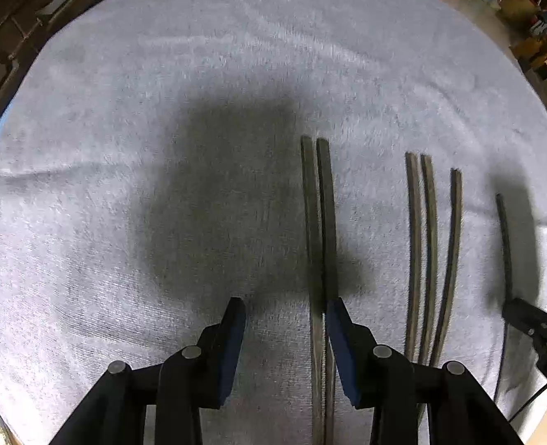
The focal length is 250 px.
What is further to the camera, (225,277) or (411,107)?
(411,107)

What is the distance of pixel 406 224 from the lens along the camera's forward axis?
135 mm

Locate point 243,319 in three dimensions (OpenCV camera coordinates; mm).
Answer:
(-14, 44, 109)

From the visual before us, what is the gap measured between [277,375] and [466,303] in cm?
13.7

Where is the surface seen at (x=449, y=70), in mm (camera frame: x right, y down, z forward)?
(169, -155, 169)

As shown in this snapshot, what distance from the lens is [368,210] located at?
135mm

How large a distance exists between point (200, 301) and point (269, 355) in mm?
46

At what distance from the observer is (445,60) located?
0.17 m

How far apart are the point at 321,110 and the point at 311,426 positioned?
192 millimetres

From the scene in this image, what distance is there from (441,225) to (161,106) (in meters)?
0.19

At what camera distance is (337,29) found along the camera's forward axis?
16.1cm

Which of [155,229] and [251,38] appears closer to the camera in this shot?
[155,229]

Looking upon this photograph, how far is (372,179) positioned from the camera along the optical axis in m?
0.14

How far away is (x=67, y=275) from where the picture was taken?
0.383ft

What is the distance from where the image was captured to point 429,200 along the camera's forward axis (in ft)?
0.46

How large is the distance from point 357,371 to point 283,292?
6.3cm

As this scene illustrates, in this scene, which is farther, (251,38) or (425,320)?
(251,38)

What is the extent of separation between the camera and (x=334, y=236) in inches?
5.13

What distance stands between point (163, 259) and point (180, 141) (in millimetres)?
67

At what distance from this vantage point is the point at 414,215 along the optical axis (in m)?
0.14

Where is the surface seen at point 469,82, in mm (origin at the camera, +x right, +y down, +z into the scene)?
(199, -151, 171)
